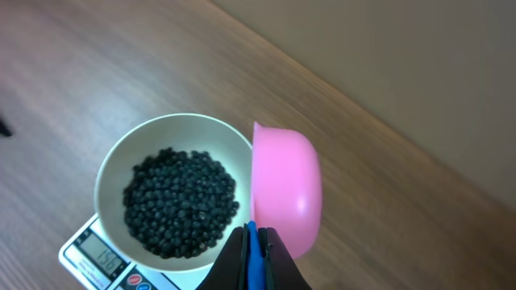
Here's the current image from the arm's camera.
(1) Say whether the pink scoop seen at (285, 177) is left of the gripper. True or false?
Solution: False
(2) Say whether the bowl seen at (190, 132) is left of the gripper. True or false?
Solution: True
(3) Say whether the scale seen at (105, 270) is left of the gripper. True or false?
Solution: True
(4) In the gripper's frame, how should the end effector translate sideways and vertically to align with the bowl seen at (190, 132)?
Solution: 8.2 cm left, 5.0 cm down
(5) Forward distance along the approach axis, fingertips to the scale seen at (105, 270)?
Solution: 13.7 cm
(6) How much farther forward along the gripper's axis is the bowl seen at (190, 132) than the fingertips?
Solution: 22.9 cm
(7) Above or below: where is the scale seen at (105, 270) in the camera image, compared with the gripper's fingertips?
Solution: Below
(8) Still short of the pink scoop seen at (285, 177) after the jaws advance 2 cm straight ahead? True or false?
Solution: True
